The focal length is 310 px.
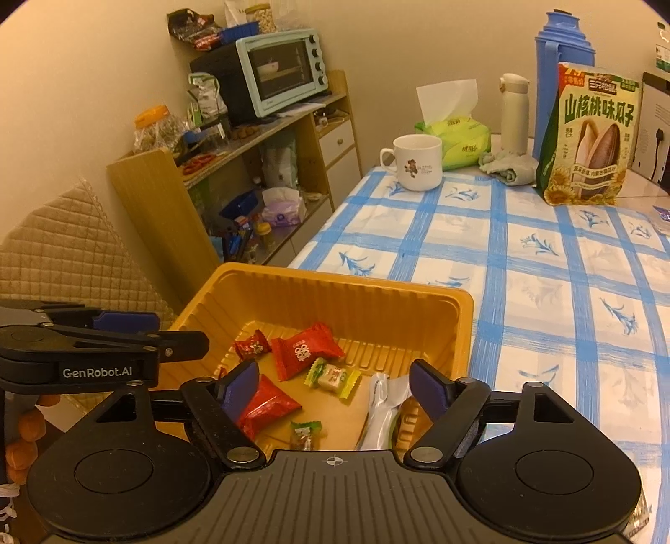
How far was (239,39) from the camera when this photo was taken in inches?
28.00

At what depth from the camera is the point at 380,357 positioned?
0.299 m

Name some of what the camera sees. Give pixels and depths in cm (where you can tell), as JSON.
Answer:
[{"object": "clear white packet", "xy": [381, 408]}, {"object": "yellow-green wrapped candy", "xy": [333, 375], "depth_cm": 27.9}, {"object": "sunflower seed bag", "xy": [591, 138]}, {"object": "small green-wrapped candy", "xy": [305, 433], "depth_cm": 24.1}]

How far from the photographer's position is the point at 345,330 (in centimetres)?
31.7

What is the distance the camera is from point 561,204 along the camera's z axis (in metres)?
0.424

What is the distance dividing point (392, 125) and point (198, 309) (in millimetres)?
1204

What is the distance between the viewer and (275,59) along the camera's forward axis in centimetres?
88.5

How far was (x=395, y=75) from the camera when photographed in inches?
39.98

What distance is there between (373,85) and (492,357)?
122.5 centimetres

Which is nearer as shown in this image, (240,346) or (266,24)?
(240,346)

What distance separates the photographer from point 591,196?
40.0 centimetres

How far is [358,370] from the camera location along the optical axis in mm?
286

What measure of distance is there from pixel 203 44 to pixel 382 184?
2.904 feet

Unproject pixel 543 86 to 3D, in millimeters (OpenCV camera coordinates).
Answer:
(398, -386, 402)

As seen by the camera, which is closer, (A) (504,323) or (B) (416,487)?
(B) (416,487)

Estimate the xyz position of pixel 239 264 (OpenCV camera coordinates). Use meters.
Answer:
(-0.108, -0.028, 0.345)

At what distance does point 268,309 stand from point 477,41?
3.764ft

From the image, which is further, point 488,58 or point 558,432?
point 488,58
